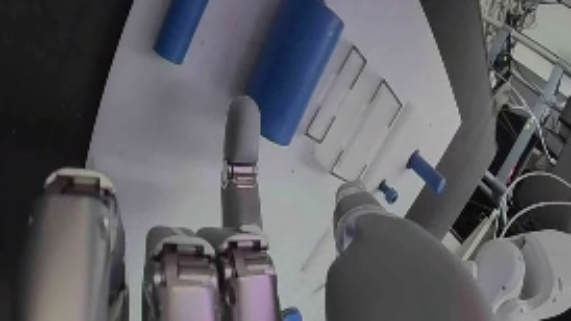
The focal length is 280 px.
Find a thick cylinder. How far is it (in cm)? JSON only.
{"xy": [296, 59], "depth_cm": 12.3}
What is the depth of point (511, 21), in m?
1.76
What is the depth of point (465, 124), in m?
0.36
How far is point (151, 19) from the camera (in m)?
0.10
